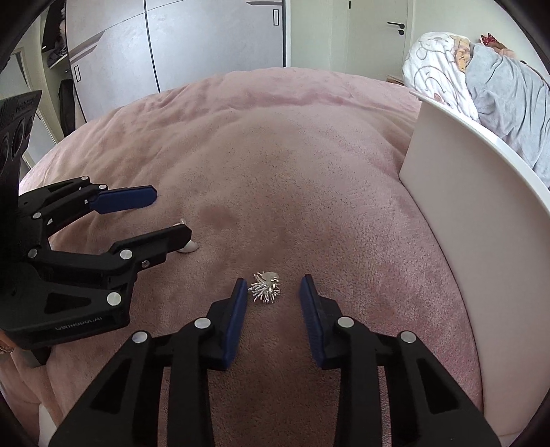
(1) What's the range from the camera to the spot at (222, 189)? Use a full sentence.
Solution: Relative to the camera, the spot at (222, 189) sits at a depth of 6.5 inches.
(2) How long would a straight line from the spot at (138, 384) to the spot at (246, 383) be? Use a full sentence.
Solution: The spot at (138, 384) and the spot at (246, 383) sit about 2.5 inches from each other.
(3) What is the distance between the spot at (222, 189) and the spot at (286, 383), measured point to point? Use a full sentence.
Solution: A string stretched from the spot at (222, 189) to the spot at (286, 383) would measure 5.6 inches.
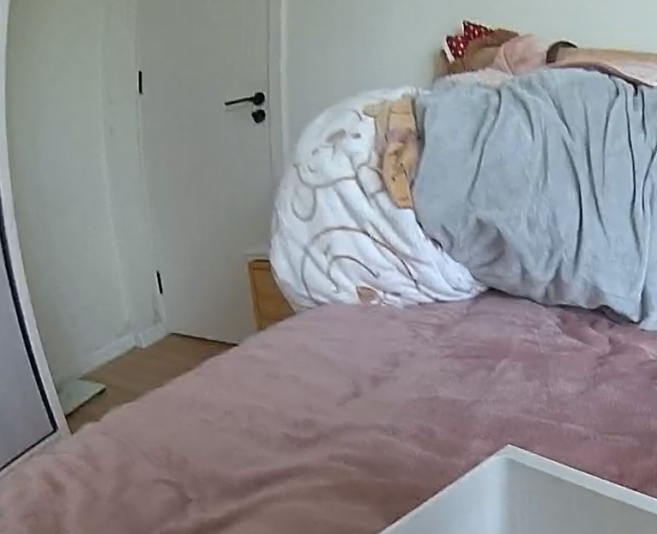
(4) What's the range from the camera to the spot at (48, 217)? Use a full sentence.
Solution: Relative to the camera, the spot at (48, 217) sits at a depth of 79.4 inches.
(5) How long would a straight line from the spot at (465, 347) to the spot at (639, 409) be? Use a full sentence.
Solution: The spot at (465, 347) and the spot at (639, 409) sit about 9.8 inches from each other.
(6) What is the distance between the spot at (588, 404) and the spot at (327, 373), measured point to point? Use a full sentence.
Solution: A string stretched from the spot at (588, 404) to the spot at (327, 373) would measure 11.9 inches.
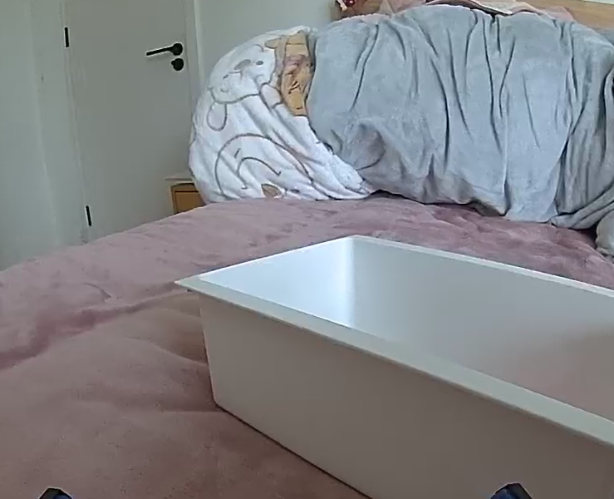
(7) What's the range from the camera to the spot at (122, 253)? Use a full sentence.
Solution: Relative to the camera, the spot at (122, 253) sits at a depth of 24.2 inches.
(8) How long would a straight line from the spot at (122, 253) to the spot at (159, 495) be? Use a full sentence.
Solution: The spot at (122, 253) and the spot at (159, 495) sit about 16.3 inches from each other.
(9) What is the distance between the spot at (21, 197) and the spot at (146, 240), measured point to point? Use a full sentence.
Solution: A string stretched from the spot at (21, 197) to the spot at (146, 240) would measure 76.2 inches.
